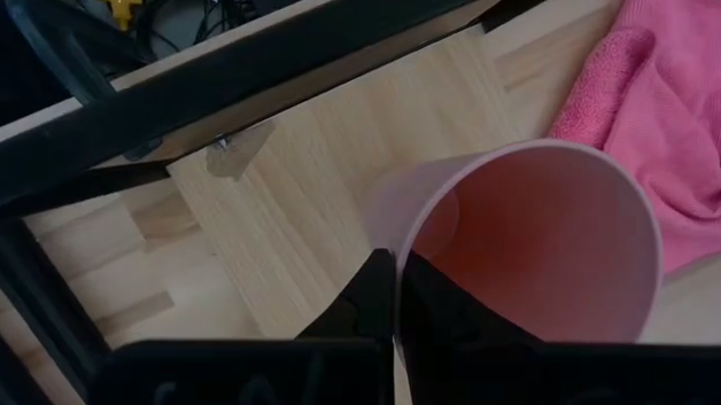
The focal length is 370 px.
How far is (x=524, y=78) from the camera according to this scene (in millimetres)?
265

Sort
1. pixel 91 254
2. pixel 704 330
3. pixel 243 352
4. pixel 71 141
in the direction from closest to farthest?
pixel 243 352, pixel 71 141, pixel 91 254, pixel 704 330

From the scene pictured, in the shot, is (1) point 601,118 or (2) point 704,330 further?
(2) point 704,330

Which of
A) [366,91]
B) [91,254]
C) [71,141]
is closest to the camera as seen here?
[71,141]

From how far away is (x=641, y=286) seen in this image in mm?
108

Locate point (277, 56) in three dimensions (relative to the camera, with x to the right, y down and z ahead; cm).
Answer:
(-1.7, -2.9, 7.4)

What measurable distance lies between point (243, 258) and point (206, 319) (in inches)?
3.22

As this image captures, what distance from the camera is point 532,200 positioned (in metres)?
0.142

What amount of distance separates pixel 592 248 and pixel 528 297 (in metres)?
0.031

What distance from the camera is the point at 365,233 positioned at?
22.6 cm

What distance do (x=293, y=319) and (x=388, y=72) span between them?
0.159m

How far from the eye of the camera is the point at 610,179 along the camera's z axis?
10.6cm

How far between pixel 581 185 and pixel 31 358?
346 millimetres

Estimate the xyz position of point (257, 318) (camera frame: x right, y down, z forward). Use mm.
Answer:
(-63, 71, 228)

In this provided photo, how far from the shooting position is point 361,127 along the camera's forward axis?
0.704ft

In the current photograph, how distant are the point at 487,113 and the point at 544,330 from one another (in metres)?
0.137

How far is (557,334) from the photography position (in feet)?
0.405

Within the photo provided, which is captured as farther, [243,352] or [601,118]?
[601,118]

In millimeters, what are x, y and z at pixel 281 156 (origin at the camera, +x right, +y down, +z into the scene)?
(-45, -26, 212)

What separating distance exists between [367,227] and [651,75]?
0.758 ft

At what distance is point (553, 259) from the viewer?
5.39 inches

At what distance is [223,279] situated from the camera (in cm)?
26.4

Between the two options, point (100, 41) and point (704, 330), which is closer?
point (100, 41)
